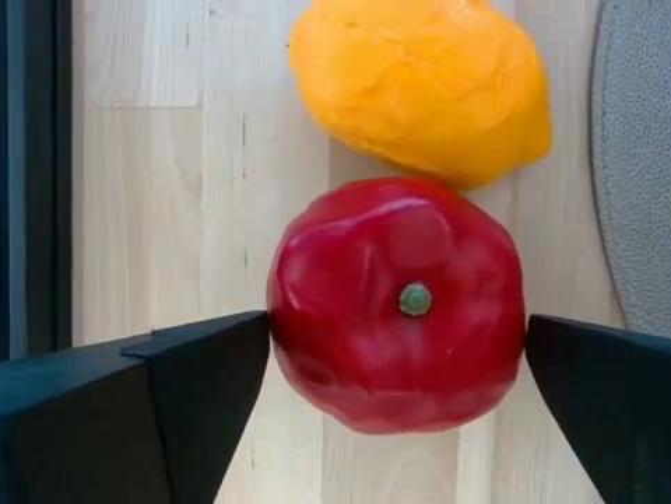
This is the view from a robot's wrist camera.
[INFO] measured distance the red apple at (397, 303) to point (656, 221): 9.5 cm
[INFO] closer to viewer point (355, 44) vs the red apple at (397, 303): the red apple at (397, 303)
[INFO] camera range to point (263, 196): 16.5 cm
[INFO] est. distance point (263, 196) to point (171, 340): 9.7 cm
[INFO] nearer the camera, point (462, 410) or point (656, 221): point (462, 410)
[INFO] point (172, 105) distance from lens: 17.3 cm
[INFO] depth reading for point (137, 339): 7.9 cm
